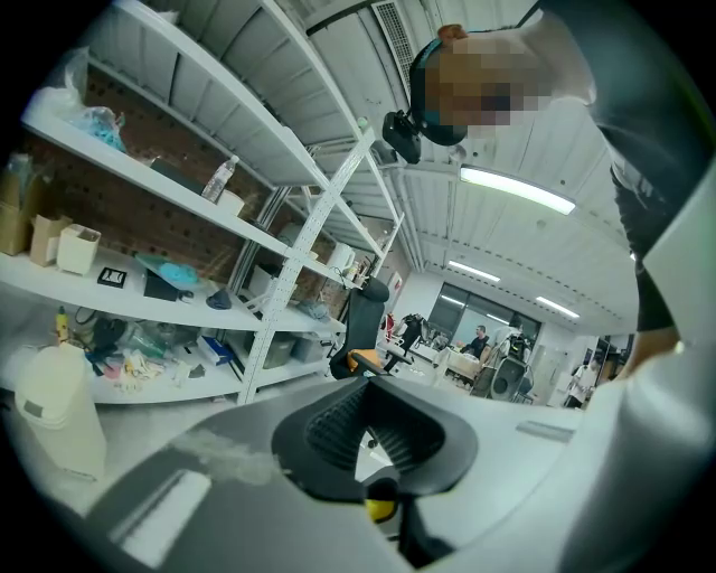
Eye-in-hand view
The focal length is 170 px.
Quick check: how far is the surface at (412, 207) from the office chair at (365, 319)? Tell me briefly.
Looks like 253 centimetres.
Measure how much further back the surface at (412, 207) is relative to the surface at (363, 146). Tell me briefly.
About 199 centimetres further away.
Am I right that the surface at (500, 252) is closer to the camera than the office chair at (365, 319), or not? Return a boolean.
false
